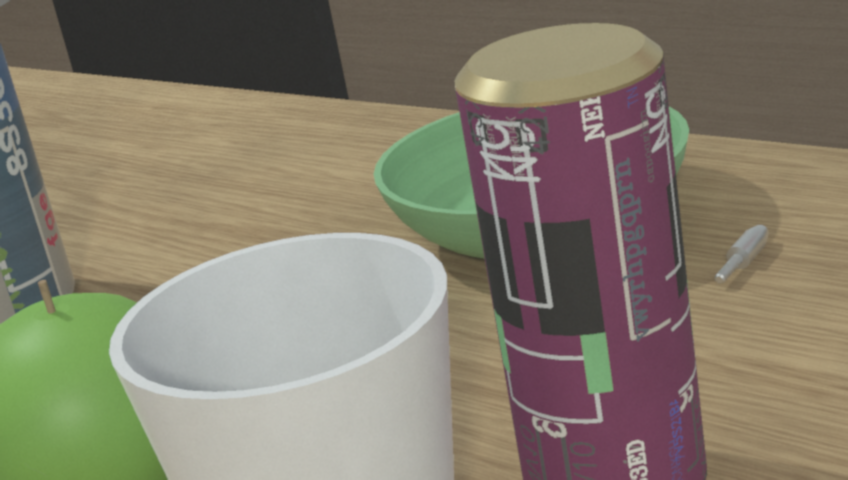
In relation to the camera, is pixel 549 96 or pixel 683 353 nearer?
pixel 549 96

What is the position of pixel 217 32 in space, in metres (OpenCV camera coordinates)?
(-0.357, -0.358, 2.342)

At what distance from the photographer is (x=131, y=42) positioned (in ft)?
8.237

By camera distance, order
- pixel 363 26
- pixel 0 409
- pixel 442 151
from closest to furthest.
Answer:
pixel 0 409 < pixel 442 151 < pixel 363 26

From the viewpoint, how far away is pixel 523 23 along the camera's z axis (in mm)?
3654

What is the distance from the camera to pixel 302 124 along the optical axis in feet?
2.474

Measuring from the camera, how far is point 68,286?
1.911ft

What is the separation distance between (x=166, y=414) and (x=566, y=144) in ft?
0.370

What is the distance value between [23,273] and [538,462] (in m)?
0.274

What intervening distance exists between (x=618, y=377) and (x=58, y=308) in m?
0.173

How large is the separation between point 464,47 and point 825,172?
3010 mm

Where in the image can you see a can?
[585, 252]

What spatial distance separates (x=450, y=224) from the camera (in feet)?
1.682

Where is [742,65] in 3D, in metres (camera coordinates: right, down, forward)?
(0.713, -0.391, 3.035)

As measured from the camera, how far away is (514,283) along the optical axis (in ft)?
1.145

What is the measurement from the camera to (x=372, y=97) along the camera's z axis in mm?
3294

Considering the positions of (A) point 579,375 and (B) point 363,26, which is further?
(B) point 363,26

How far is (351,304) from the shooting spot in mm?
368
